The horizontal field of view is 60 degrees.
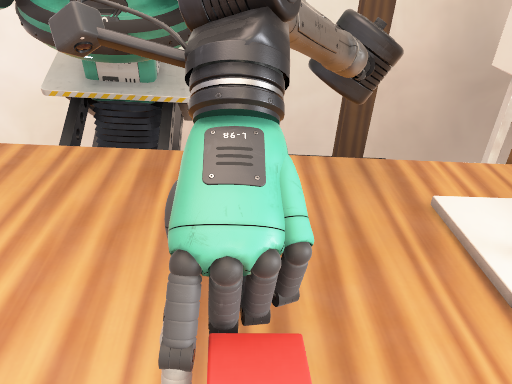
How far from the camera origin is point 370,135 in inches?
79.30

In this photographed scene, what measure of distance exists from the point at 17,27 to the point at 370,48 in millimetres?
1639

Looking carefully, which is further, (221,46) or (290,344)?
(221,46)

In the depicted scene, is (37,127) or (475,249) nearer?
(475,249)

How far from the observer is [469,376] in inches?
14.13

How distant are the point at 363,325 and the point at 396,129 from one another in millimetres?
1746

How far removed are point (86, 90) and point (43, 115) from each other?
119.1 cm

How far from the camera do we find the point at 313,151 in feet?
6.680

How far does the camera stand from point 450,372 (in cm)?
36.1

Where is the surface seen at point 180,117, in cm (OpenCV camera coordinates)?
(-19.3, -19.0, 112.2)

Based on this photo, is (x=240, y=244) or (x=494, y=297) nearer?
(x=240, y=244)

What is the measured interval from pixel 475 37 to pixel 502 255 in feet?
5.396

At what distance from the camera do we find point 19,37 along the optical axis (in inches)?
67.40

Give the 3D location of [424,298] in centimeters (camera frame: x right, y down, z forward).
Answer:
(16.8, 10.6, 43.7)

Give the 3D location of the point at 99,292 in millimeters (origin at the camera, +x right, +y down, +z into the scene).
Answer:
(-146, 94, 410)

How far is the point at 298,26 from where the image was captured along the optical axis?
333mm

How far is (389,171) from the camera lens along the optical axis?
0.687 metres

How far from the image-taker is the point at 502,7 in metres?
1.771

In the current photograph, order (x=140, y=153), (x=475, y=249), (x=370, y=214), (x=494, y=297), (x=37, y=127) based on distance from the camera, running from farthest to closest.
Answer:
(x=37, y=127) → (x=140, y=153) → (x=370, y=214) → (x=475, y=249) → (x=494, y=297)

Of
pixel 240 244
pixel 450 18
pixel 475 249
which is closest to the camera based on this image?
pixel 240 244

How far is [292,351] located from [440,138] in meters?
2.033

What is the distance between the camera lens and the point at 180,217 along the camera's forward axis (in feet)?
0.737

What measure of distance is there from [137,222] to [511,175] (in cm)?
58.7
